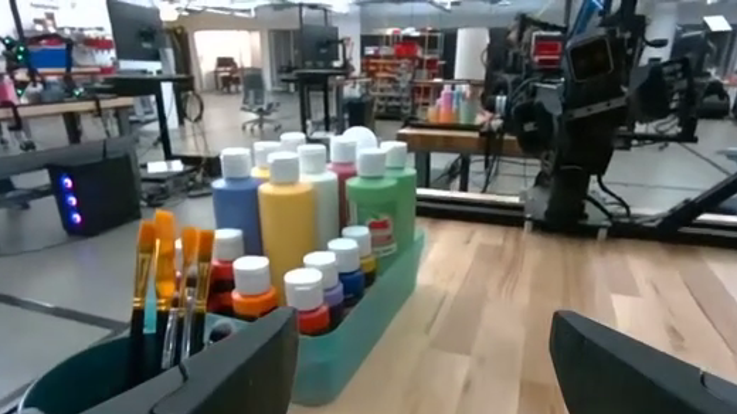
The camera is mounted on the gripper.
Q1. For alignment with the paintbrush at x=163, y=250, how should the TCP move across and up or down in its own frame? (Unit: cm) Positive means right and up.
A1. -12.8, -2.3

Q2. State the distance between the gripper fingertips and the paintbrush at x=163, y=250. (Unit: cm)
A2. 18.5

